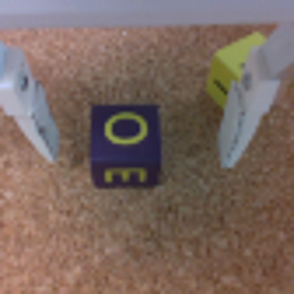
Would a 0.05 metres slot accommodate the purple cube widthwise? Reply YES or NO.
YES
